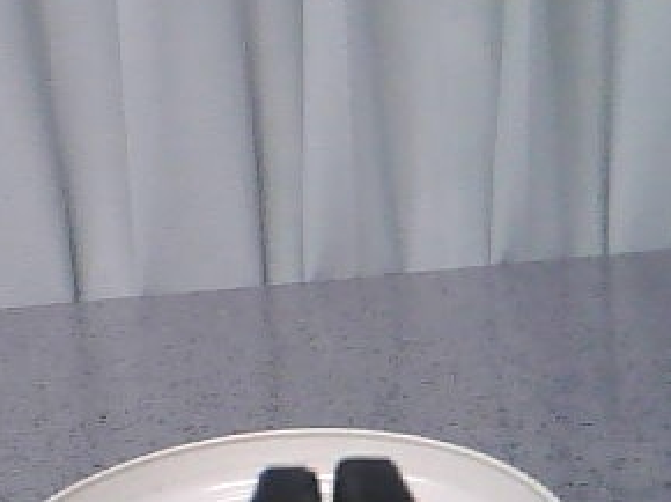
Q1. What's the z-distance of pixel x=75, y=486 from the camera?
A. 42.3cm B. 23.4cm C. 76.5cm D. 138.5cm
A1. A

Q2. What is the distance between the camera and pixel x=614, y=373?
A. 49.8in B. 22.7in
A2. B

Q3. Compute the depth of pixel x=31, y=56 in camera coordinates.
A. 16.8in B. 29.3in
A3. B

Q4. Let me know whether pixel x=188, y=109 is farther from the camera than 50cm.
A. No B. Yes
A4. B

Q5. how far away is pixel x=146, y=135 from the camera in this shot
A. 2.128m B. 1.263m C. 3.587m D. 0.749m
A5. D

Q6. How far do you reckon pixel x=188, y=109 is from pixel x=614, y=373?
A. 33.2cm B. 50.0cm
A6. A

